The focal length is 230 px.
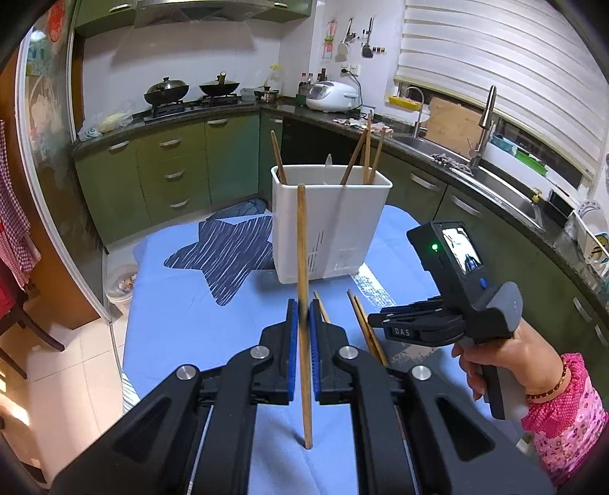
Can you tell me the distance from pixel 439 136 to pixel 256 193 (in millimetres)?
1408

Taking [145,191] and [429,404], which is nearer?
[429,404]

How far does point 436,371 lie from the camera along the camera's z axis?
243mm

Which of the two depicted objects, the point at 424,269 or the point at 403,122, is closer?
the point at 424,269

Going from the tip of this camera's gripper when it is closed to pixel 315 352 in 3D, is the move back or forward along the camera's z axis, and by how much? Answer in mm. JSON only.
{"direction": "back", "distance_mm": 46}

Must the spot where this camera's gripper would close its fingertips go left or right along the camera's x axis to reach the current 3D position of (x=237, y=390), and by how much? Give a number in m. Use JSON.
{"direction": "left", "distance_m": 0.019}

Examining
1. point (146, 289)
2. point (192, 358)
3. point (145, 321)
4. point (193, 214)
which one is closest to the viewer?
point (192, 358)

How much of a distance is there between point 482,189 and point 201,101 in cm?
188.5

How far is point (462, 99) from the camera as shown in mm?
896

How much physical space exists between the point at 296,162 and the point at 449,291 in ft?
4.220

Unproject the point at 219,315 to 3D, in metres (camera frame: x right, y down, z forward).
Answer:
(-0.109, 0.087, 0.288)

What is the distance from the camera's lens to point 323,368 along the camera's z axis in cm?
7.4

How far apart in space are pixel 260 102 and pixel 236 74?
466 mm

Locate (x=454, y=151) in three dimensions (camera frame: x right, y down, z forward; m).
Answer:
(0.804, -0.518, 0.966)

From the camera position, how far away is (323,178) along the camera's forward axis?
30.1 centimetres

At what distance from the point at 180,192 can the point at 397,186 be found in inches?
52.52

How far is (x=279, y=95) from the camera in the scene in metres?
1.778

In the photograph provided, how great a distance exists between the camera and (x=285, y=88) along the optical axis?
174.8 cm

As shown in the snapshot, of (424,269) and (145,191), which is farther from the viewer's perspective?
(145,191)

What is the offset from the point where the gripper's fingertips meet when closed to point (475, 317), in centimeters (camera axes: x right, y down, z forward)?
(13.2, 1.7, 0.7)

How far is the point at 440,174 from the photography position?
684 mm

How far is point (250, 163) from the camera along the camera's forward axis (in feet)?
5.337

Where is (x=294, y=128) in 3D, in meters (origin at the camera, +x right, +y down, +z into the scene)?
(-0.043, -0.691, 1.206)

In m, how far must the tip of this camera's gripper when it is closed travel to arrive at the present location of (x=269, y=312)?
0.183

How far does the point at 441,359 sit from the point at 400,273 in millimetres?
167

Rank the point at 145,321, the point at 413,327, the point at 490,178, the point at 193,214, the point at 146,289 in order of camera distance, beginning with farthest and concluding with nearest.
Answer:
the point at 193,214 > the point at 490,178 > the point at 146,289 > the point at 145,321 > the point at 413,327

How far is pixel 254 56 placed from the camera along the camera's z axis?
1508 millimetres
